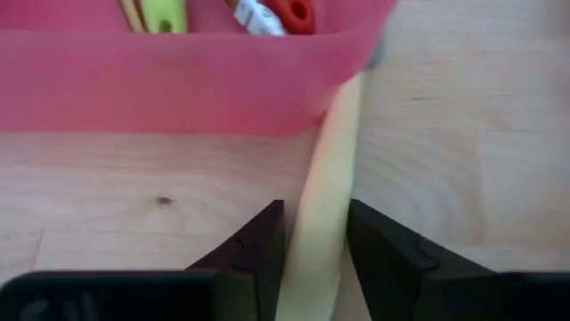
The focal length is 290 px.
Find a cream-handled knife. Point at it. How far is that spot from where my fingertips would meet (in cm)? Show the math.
Where the fingertips would meet: pixel (315, 211), depth ≈ 10.9 cm
Cream-handled knife: pixel (326, 218), depth ≈ 9.1 cm
Forward = object depth - fingertip depth = 9.1 - 10.9 = -1.8 cm
Right of the fingertips ≈ 0.2 cm
Down from the fingertips ≈ -0.1 cm
Total distance = sqrt(forward^2 + right^2 + down^2) = sqrt((-1.8)^2 + 0.2^2 + (-0.1)^2) = 1.8 cm
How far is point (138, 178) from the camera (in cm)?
10.1
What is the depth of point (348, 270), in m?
0.097
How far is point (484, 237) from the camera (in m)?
0.101
